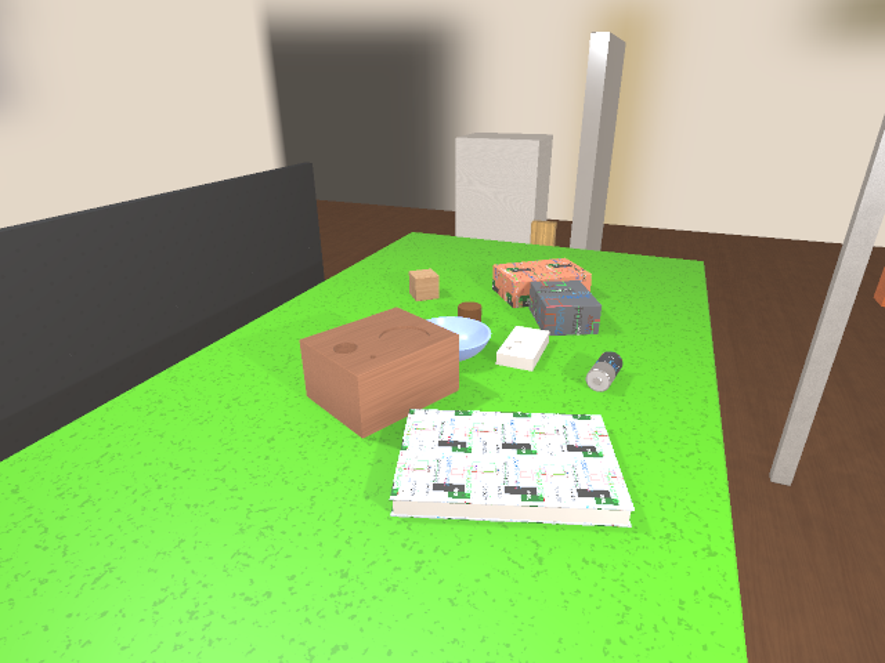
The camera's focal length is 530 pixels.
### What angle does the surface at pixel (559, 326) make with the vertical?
about 0°

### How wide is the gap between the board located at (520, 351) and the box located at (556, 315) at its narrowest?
about 0.6 in

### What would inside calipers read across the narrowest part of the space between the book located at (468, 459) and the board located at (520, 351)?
about 4.3 in

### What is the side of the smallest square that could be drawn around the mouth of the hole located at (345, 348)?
about 0.9 in

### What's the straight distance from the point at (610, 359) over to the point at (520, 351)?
about 3.9 in

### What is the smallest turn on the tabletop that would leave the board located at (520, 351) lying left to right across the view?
about 67°

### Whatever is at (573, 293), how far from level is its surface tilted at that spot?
about 0°

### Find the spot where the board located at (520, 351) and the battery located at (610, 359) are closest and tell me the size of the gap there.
about 2.5 in

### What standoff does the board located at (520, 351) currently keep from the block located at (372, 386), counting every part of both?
about 2.8 in

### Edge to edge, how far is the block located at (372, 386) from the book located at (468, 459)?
about 0.4 in

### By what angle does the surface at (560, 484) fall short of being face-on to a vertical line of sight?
about 0°

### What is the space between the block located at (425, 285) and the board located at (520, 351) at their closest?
about 6.6 in

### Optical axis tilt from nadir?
about 65°

